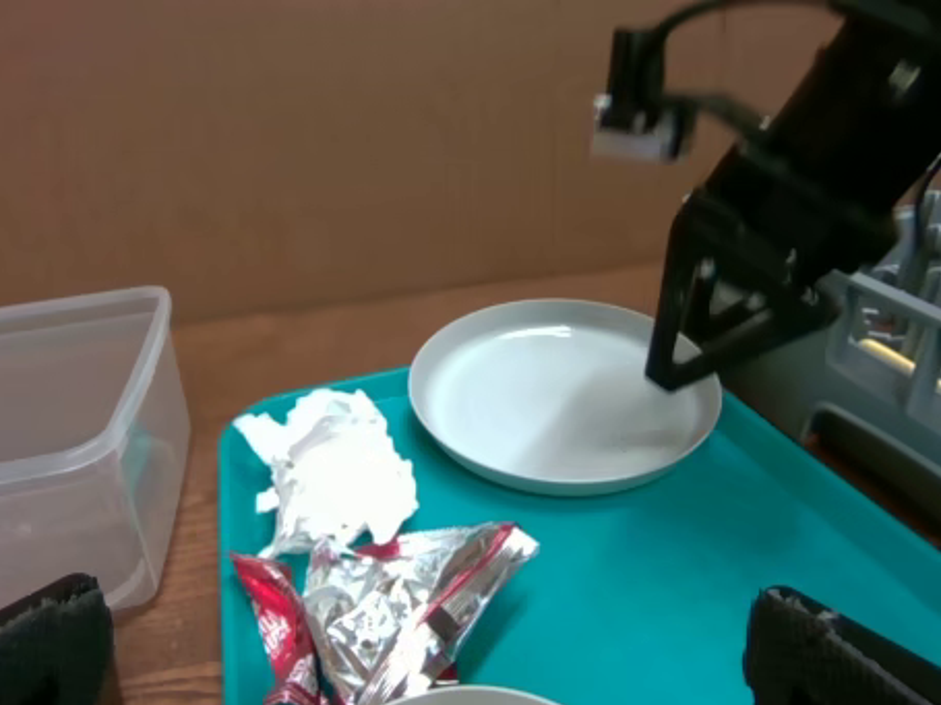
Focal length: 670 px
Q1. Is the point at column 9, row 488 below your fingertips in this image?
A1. no

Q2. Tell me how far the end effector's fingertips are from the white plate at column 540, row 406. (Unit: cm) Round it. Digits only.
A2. 35

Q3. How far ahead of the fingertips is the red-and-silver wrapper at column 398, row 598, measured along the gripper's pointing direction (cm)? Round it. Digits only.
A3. 14

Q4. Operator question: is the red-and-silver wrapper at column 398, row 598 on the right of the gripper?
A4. no

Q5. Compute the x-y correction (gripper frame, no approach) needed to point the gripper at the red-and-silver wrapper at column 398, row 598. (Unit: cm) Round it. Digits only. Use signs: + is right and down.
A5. (-1, 13)

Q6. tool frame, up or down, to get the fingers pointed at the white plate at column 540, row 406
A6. down

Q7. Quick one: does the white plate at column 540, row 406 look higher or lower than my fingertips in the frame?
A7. higher

